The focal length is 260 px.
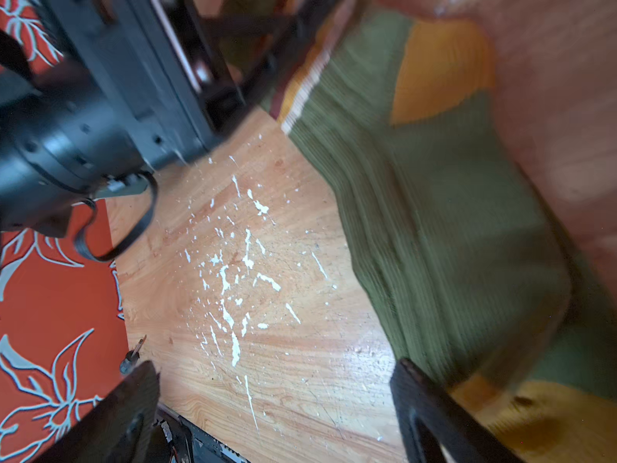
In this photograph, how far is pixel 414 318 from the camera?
0.467 feet

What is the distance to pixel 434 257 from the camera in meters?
0.132

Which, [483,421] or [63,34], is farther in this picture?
[483,421]

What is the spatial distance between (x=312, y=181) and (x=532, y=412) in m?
0.150

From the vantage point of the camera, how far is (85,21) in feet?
0.241

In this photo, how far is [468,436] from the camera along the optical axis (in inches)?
2.65

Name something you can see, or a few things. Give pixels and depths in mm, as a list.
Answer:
- olive sock (456,240): 126 mm

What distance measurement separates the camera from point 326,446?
20.8 centimetres

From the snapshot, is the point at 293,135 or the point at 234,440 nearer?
the point at 293,135

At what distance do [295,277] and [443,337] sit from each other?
0.353 feet

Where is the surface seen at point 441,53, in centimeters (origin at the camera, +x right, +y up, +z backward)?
(5.5, 7.0, -11.5)

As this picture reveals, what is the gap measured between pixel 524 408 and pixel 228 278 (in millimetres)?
239

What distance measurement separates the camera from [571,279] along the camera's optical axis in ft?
0.352

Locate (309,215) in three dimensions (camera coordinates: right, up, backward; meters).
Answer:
(0.000, 0.012, -0.194)

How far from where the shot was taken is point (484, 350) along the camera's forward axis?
12.3cm

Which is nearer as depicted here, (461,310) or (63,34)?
(63,34)

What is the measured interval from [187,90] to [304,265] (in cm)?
14.8

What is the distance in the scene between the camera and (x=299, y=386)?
22.2 cm
